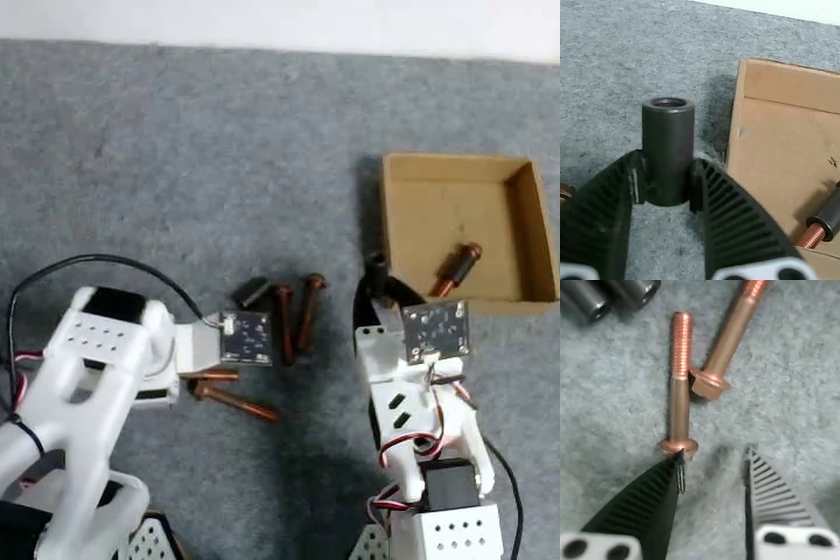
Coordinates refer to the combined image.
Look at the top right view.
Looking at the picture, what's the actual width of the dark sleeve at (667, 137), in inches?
0.7 in.

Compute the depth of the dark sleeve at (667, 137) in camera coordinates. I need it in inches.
4.7 in.

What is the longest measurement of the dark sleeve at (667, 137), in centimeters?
4.0 cm.

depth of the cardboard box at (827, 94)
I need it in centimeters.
29.3 cm.

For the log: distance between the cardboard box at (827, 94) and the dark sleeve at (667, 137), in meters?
0.217 m.

